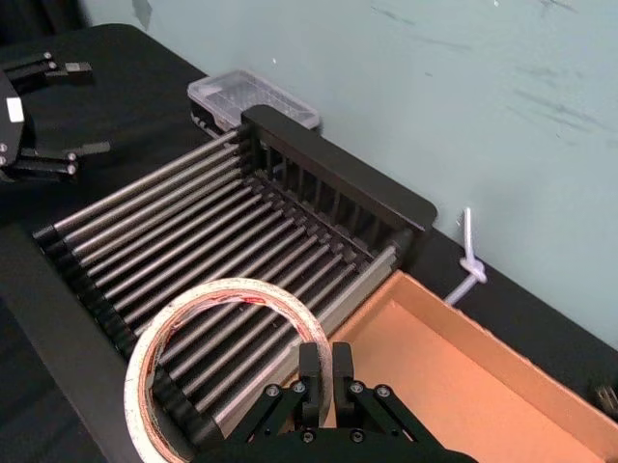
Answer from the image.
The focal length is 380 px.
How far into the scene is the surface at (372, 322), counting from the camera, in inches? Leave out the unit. 13.0
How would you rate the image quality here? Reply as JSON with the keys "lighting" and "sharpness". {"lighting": "moderate indoor light", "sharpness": "slightly soft"}
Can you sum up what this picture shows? A black gripper holds a roll of tape above a rack of metal rods, beside an open cardboard box on a black surface against a pale blue-green wall.
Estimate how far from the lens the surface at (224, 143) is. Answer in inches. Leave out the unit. 14.4
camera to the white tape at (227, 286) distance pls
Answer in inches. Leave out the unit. 7.5
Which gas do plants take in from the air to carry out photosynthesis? Plants take in carbon dioxide for photosynthesis.
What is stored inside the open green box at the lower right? The box is orange-brown, not green.
